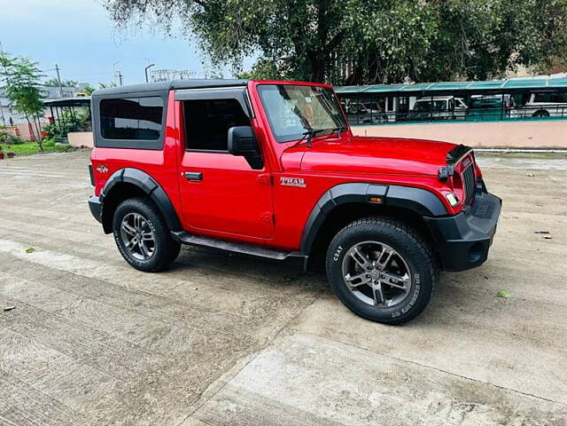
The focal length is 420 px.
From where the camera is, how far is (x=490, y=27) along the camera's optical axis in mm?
14797

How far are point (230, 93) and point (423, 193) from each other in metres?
1.82

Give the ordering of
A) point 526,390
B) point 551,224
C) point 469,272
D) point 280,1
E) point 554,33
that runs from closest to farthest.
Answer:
point 526,390
point 469,272
point 551,224
point 280,1
point 554,33

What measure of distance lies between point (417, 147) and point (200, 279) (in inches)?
98.5

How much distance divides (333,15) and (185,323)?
46.2 feet

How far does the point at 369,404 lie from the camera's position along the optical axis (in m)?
2.46

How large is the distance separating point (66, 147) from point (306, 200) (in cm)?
2434

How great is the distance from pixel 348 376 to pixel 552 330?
163 cm

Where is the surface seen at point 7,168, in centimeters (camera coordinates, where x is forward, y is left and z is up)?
(1673, 1092, 177)

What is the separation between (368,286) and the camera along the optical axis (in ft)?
11.0

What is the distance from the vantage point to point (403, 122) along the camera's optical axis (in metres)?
15.8

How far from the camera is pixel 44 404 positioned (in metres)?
2.61

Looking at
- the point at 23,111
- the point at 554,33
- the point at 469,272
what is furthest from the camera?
the point at 23,111

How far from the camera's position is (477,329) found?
319cm

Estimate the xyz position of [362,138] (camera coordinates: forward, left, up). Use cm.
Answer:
(416, -78, 73)

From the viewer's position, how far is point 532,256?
4617 millimetres

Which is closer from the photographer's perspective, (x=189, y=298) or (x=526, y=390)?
(x=526, y=390)

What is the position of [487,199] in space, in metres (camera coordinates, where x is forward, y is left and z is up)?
(3.87, -1.87, 0.13)

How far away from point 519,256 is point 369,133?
12.3m

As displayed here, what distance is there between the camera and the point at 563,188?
779cm

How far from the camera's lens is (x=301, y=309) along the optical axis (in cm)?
364

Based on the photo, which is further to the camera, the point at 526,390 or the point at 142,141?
the point at 142,141

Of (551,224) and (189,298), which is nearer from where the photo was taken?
(189,298)
